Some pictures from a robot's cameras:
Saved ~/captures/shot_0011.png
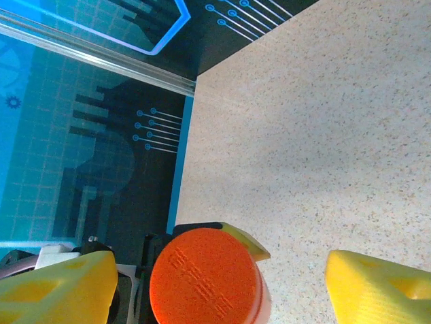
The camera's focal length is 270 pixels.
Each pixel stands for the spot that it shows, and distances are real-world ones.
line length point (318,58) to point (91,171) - 60.2cm
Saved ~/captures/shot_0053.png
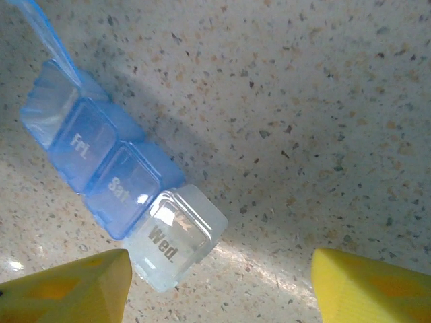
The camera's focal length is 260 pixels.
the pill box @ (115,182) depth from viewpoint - 11.4cm
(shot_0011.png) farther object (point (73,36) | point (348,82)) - point (73,36)
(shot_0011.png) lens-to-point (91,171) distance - 70.8cm
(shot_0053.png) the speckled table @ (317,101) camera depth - 10.1cm
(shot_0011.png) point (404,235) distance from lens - 27.7cm
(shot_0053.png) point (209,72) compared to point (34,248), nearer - point (209,72)
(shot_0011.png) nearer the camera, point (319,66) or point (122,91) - point (319,66)
